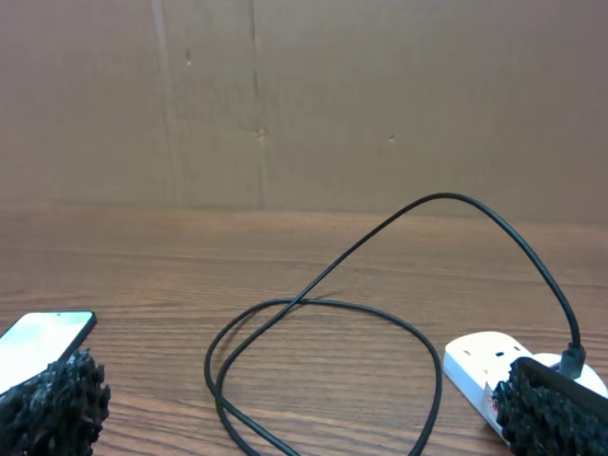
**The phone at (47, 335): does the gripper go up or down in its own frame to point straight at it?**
Down

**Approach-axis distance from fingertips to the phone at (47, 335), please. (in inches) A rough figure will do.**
9in

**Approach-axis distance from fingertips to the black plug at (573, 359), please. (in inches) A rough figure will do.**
5in

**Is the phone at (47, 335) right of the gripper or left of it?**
Left

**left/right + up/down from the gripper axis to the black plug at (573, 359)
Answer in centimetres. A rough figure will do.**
16cm to the right and 10cm down

